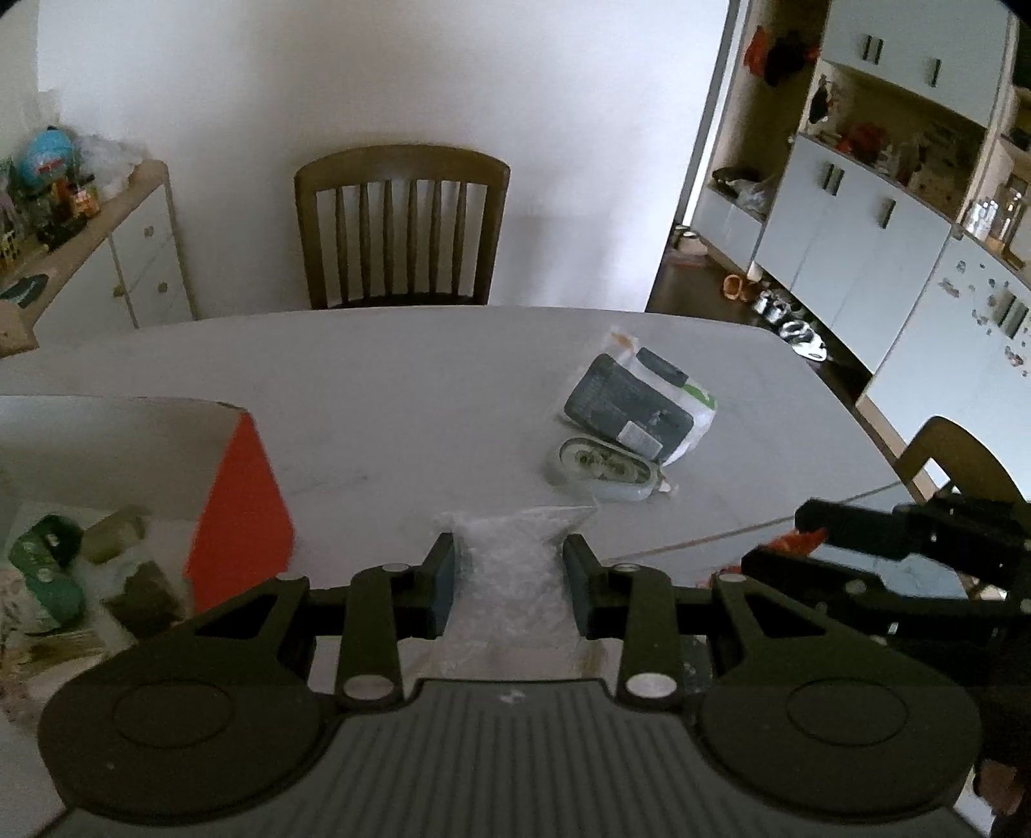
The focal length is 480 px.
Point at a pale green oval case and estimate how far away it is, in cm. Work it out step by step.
Pixel: (603, 468)
Endpoints: (558, 453), (653, 493)
Size in pixels = sqrt((653 - 558)**2 + (493 - 453)**2) = 103 px
Real size ~ 7.4 cm
Depth = focal length * real size / size in pixels = 480 * 7.4 / 103 = 34.5 cm
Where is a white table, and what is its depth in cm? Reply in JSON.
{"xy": [399, 400], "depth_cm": 37.6}
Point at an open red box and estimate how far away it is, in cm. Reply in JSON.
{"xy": [231, 510], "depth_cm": 18.7}
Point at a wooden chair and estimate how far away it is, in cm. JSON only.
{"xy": [399, 226], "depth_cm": 97.3}
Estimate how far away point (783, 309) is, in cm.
211.5
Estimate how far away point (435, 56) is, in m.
0.761
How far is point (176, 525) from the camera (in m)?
0.262
